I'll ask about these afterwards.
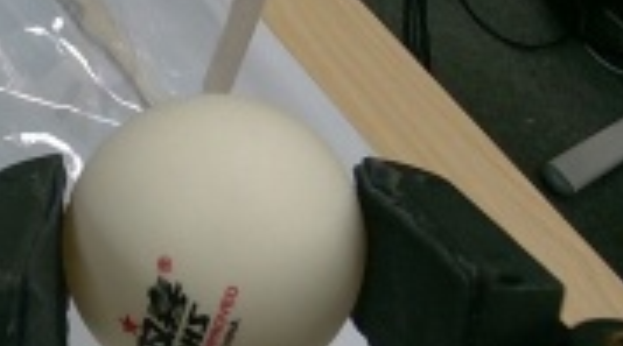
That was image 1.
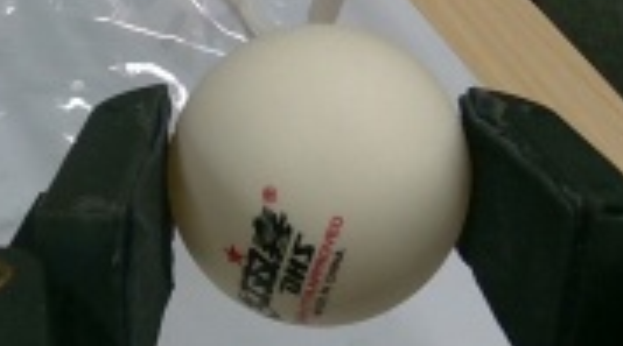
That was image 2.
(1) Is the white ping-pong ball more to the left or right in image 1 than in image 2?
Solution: Left.
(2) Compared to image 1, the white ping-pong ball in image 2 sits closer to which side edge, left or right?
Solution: Right.
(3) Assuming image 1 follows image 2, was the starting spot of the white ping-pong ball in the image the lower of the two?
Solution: No.
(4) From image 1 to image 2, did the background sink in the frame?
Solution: No.
